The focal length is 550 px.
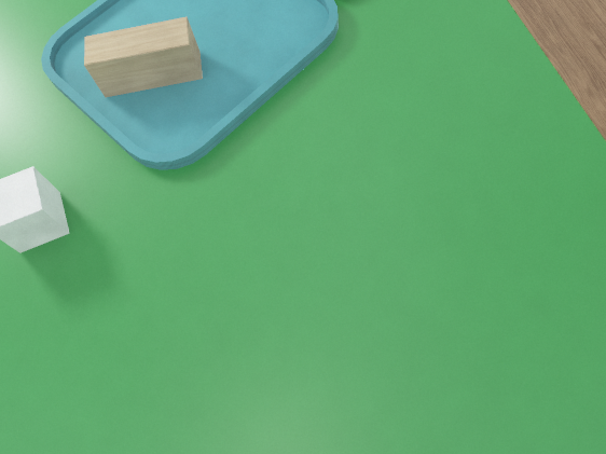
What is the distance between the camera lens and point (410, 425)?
300 millimetres

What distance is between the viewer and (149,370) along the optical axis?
32.8 cm

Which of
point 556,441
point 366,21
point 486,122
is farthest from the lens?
point 366,21

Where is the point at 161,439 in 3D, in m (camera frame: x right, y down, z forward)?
(-0.081, 0.122, 0.310)

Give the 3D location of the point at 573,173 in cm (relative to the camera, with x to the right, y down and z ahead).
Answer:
(17.6, -3.5, 35.7)

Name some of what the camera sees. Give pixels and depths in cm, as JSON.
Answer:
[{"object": "tray", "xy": [233, 47], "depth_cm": 43.0}, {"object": "block", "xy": [143, 57], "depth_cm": 39.1}]

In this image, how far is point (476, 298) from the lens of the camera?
32.7cm

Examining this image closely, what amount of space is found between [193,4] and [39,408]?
1.072 ft

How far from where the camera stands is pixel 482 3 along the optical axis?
0.427m

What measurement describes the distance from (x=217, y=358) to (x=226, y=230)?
0.085 meters

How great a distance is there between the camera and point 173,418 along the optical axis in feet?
1.032

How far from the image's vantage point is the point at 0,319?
35.3cm

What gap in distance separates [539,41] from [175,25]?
4.141 feet

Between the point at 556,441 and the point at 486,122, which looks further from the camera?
the point at 486,122

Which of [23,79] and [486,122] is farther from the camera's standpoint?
[23,79]

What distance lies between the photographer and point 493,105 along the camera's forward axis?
0.386 metres

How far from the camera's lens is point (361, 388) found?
1.021 ft

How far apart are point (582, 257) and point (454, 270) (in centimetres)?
7.7
